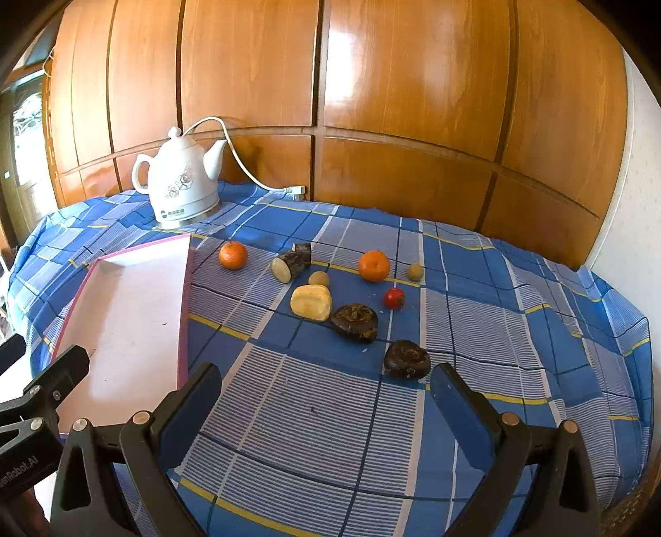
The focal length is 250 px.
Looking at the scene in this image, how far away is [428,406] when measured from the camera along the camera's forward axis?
202 mm

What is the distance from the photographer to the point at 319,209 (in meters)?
0.497

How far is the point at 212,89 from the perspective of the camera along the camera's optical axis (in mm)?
422

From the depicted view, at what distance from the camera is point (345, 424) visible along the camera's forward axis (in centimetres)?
18.8

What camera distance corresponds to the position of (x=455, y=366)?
23.6cm

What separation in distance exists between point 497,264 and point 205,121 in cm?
71.7

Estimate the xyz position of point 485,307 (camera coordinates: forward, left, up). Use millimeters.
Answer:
(308, -227, -27)

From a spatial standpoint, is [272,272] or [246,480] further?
[272,272]

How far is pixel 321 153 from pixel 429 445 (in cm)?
54.0

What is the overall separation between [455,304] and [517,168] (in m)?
0.367

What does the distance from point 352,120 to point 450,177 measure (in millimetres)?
233

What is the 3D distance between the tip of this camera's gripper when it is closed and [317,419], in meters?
0.094

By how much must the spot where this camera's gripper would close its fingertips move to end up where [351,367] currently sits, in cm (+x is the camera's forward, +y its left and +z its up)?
(10.6, -2.4, -3.9)

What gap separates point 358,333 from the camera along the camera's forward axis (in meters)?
0.247

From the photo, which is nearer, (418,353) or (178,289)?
(418,353)

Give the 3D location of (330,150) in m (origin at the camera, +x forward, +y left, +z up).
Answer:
(0.481, -0.011, 0.291)

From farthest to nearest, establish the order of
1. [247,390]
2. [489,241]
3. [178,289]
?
[489,241] > [178,289] > [247,390]

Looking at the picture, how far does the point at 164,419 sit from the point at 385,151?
0.536 m

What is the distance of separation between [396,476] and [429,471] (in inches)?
1.14

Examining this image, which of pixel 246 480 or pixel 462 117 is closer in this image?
pixel 246 480

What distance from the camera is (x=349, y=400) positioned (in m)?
0.207

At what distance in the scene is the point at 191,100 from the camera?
0.443 metres

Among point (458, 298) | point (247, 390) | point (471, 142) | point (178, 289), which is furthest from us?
point (471, 142)

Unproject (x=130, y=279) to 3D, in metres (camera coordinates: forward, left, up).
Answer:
(0.302, 0.294, 0.014)

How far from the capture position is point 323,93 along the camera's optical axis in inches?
15.99

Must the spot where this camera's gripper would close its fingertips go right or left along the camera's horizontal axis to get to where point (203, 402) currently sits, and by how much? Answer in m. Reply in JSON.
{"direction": "left", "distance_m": 0.049}

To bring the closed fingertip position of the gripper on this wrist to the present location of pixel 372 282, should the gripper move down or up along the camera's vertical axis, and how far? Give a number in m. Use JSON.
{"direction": "up", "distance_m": 0.045}
